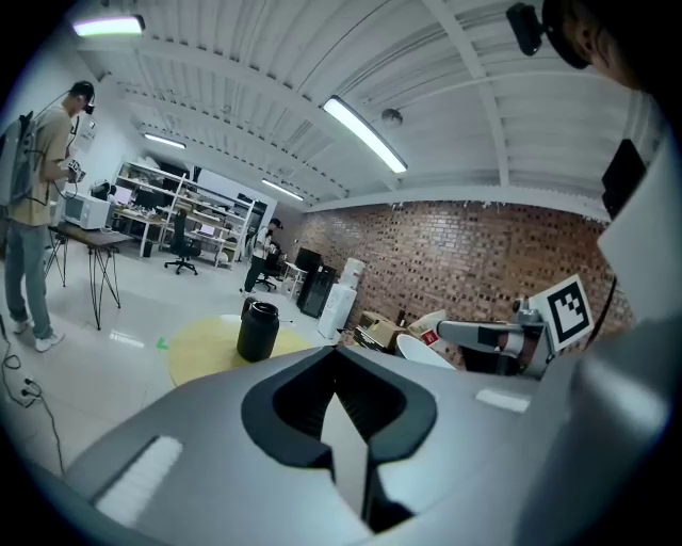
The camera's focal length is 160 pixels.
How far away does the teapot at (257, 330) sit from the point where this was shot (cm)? 47.9 cm
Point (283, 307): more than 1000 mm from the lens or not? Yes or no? Yes
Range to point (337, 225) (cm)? 359.7 cm
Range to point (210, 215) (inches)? 129.6 in
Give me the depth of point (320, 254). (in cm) 381.6 cm
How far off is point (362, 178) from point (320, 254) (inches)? 76.1 in
